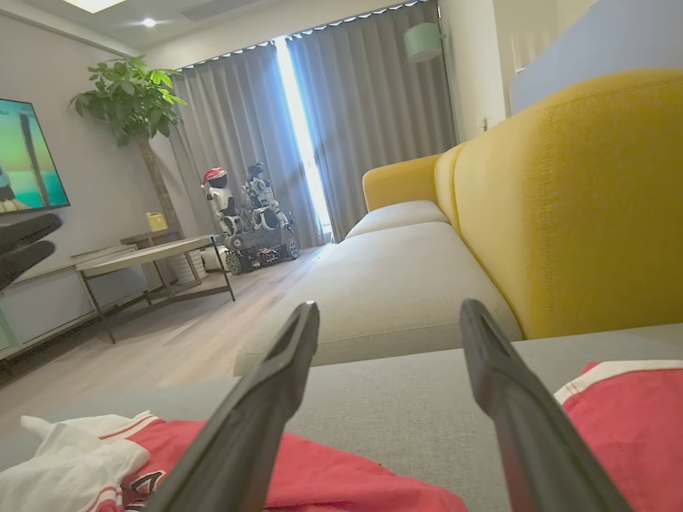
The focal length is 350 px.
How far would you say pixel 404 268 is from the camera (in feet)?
2.960

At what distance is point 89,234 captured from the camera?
9.181ft

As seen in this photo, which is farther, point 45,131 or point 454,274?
point 45,131

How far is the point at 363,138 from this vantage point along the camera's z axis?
3676 millimetres

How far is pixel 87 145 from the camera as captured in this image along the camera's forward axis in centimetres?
297.9

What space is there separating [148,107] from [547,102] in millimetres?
3476

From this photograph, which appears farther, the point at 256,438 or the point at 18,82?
the point at 18,82

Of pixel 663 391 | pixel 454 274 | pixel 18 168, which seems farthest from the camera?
pixel 18 168

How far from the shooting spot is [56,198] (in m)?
2.584

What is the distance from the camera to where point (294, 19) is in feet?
11.588

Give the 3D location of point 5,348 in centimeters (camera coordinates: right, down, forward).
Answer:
(-172.6, 47.6, 190.6)

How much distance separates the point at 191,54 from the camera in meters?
3.796

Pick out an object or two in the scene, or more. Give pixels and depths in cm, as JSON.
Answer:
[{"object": "jersey", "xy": [356, 491], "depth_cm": 20.9}]

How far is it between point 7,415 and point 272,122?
3134 mm

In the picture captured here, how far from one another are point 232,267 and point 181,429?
3.278m

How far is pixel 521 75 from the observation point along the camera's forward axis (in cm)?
140.7

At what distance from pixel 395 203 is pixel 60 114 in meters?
2.556

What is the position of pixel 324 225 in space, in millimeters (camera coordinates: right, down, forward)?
(-177, -335, 3940)
